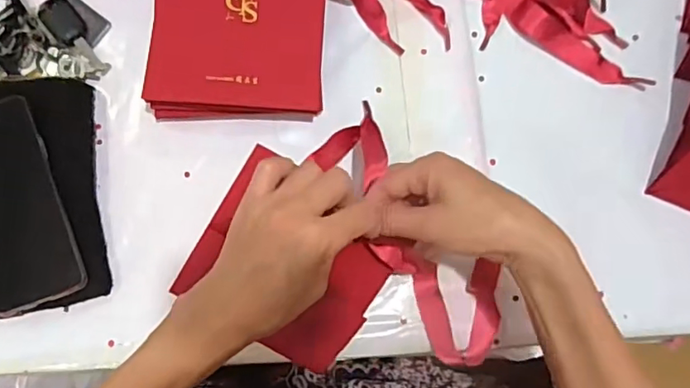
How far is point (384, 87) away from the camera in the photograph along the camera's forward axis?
48.3cm

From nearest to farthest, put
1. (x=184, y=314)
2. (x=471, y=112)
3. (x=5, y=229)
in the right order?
(x=184, y=314) → (x=5, y=229) → (x=471, y=112)

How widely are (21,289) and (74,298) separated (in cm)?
4.1

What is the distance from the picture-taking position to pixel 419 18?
0.493 metres

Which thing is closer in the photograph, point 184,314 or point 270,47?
point 184,314

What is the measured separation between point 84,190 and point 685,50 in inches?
20.32

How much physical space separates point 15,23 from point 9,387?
1036 millimetres

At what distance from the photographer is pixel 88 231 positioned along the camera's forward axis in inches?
16.76

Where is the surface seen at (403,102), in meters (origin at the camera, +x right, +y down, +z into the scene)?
(0.046, -0.077, 0.481)

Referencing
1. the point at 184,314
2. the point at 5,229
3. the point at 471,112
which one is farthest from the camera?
the point at 471,112

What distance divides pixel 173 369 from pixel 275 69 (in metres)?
0.247

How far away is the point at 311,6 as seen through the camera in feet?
1.507

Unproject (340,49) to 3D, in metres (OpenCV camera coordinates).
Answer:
(-0.007, -0.124, 0.484)

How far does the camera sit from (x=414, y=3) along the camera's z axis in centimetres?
49.5

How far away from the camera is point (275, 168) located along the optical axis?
1.138ft

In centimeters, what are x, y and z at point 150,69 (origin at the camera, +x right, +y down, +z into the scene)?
(-15.8, -10.0, 42.8)

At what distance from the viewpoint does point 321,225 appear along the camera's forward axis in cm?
32.8

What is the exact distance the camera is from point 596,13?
0.508 m

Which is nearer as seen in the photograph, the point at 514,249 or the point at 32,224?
the point at 514,249

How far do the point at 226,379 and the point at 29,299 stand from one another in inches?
7.90

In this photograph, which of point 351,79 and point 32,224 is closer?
point 32,224

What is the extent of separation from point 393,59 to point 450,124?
0.244 feet

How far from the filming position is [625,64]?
19.76 inches
